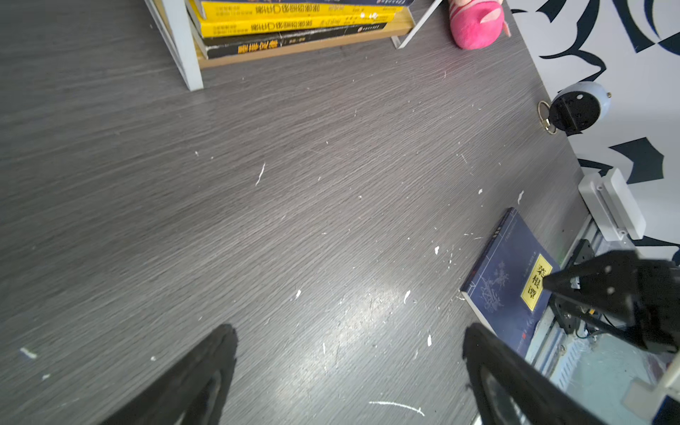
> If the camera's near clipping plane were pushed steadily outward, which of the navy book at x=501, y=289 or the dark book at x=218, y=46 would get clipped first?
(A) the navy book
(B) the dark book
(B) the dark book
> If the aim is to nudge the navy book at x=501, y=289 so it ends up further from the dark book at x=218, y=46, should the gripper contact the navy book at x=501, y=289 on its right or left side from the camera's perspective?
(A) right
(B) left
(B) left
> In top-left-origin pixel coordinates, would checking whether the y of the dark book at x=218, y=46 is below the y of the navy book at x=501, y=289 numerically return true?
(A) no
(B) yes
(B) yes
> Looking through the camera, which side of the yellow book at x=239, y=27 does the navy book at x=501, y=289 sit on, right or left?
(A) right
(B) left
(A) right
> After a quarter turn clockwise of the image, which of the dark book at x=218, y=46 or the navy book at x=501, y=289 lies closer to the right edge?
(A) the navy book
(B) the dark book
(B) the dark book
> Is nudging the yellow book at x=239, y=27 to the right in the camera frame the way to close the gap between it and the gripper?
(A) no
(B) yes
(B) yes
